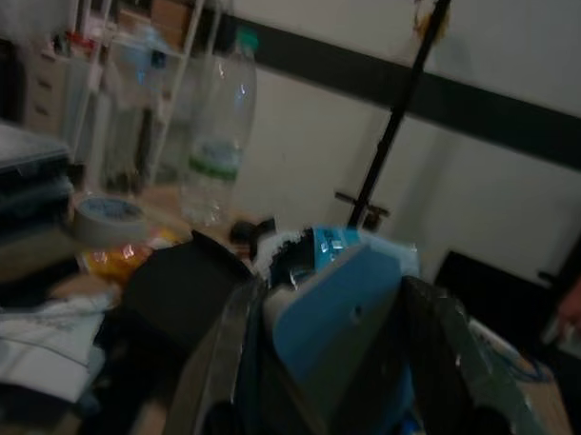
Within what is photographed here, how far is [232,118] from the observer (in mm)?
560

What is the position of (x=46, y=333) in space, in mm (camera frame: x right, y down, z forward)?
(-156, 74, 248)

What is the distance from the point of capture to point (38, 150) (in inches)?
15.80

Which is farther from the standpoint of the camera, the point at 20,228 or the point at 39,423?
the point at 20,228

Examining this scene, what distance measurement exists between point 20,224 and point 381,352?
0.433 m

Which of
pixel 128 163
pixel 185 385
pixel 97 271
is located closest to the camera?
pixel 185 385

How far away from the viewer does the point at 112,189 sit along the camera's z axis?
20.24 inches

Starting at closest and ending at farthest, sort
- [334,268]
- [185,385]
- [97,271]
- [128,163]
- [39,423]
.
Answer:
1. [185,385]
2. [334,268]
3. [39,423]
4. [97,271]
5. [128,163]

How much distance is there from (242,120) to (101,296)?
1.140 ft

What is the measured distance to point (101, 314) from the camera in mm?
279

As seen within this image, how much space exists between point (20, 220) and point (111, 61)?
0.209 metres

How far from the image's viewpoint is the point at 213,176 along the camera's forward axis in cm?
58.0

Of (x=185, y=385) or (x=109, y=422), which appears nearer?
(x=185, y=385)

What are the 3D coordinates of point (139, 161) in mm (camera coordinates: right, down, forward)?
(-201, -75, 520)

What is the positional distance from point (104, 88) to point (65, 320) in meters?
0.314

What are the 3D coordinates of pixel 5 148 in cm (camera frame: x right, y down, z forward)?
(-27.4, -6.7, 37.4)

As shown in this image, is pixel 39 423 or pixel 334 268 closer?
pixel 334 268

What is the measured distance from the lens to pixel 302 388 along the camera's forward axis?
0.282 feet

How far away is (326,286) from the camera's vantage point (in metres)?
0.091

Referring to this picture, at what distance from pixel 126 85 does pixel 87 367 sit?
346 millimetres

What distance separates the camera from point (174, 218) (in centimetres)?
57.7

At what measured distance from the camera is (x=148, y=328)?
274mm

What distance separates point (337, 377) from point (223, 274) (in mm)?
241
